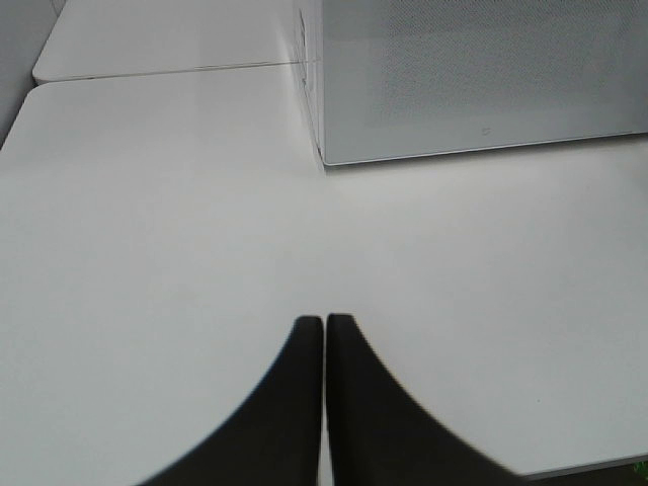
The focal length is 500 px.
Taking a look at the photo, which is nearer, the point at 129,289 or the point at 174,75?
the point at 129,289

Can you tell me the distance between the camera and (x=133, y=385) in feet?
1.222

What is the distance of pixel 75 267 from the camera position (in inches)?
17.74

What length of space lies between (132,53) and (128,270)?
0.400 m

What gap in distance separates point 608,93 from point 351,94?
0.251m

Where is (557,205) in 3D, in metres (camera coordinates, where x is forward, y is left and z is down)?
(0.476, -0.222, -0.015)

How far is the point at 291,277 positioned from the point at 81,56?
50.4 cm

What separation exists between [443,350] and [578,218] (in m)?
0.194

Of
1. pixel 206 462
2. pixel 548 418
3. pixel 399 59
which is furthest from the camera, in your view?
pixel 399 59

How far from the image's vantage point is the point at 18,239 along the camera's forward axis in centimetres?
47.7

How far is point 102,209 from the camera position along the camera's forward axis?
19.73 inches

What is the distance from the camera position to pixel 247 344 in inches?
15.40

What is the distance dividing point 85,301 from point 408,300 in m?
0.271

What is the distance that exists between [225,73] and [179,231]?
28.1 centimetres

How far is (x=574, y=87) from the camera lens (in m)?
0.474

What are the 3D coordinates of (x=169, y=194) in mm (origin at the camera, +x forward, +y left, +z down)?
(511, 156, -27)

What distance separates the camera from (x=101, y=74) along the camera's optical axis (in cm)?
67.7

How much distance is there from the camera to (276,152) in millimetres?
551

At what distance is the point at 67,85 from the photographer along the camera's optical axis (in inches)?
25.91

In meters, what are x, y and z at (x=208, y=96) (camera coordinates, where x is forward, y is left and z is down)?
(0.631, 0.144, -0.156)

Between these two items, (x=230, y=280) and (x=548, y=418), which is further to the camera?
(x=230, y=280)

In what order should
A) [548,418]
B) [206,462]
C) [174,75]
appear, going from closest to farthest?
[206,462] < [548,418] < [174,75]
